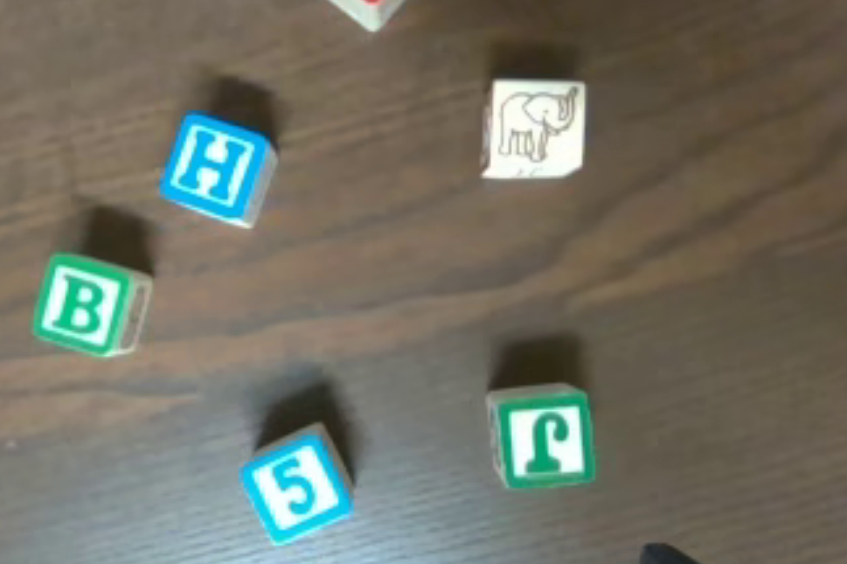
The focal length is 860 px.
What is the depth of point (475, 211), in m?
0.315
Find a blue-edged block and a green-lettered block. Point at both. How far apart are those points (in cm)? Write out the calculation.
Blue-edged block: pixel (221, 169), depth ≈ 29.0 cm
Green-lettered block: pixel (93, 302), depth ≈ 29.4 cm
Gap in the image plane ≈ 6.4 cm
Depth gap = 29.4 - 29.0 = 0.4 cm
Total distance = √(gap in the image plane² + depth gap²) = √(6.4² + 0.4²) = 6.4 cm
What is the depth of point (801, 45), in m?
0.306
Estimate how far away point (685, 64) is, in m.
0.308
